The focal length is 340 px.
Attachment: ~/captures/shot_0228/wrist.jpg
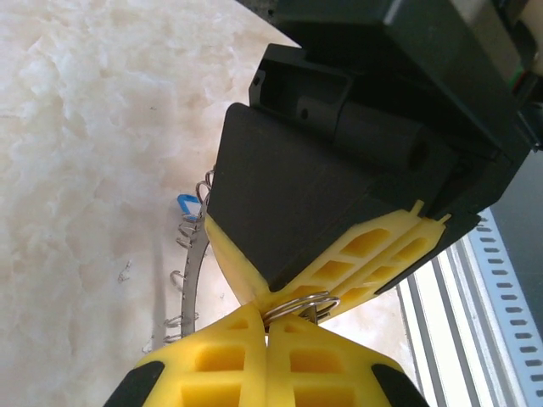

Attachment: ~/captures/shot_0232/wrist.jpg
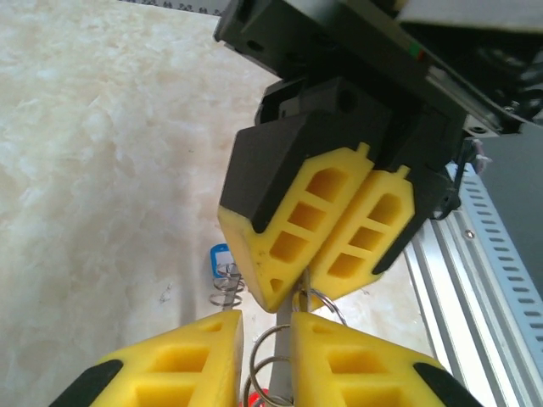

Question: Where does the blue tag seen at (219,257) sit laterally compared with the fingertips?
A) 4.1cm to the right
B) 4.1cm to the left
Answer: B

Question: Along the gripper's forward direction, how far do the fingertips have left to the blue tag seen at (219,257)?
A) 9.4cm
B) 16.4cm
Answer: B

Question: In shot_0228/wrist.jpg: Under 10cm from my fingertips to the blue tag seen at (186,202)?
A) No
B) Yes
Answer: A

